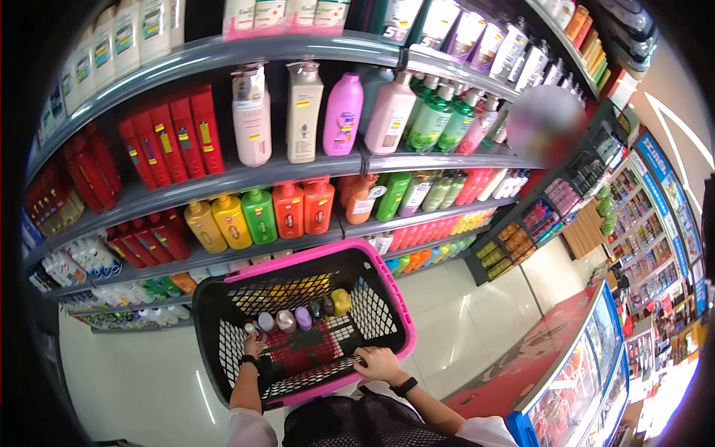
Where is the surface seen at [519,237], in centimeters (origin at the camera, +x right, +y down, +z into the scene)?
(101.8, 4.3, 133.4)

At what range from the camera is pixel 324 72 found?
72.8 centimetres

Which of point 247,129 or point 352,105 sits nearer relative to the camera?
point 247,129

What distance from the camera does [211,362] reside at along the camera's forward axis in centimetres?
39.6

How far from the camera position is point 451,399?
42.15 inches

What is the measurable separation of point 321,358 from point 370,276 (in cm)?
47.9

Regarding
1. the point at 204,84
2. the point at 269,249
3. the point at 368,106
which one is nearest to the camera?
the point at 204,84

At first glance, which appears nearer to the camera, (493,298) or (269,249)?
(269,249)

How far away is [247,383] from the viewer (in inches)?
15.82

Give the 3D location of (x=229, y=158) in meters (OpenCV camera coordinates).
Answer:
(-0.336, -0.172, 0.446)

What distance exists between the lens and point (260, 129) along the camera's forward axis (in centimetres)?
37.4

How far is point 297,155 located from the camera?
457 millimetres

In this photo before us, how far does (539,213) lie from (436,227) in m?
0.739

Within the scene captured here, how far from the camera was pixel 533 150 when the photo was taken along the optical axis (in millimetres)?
1148

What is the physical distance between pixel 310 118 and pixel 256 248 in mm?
541

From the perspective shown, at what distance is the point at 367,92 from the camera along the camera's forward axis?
504 millimetres

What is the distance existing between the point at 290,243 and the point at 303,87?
1.920 feet

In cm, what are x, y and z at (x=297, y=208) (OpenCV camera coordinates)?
(-21.3, -6.5, 63.3)

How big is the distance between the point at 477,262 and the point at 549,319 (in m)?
0.988

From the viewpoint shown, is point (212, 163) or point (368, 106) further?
point (368, 106)

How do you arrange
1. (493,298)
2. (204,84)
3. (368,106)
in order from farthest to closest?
(493,298)
(368,106)
(204,84)

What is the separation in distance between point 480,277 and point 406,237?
1.039m

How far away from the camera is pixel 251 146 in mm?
388
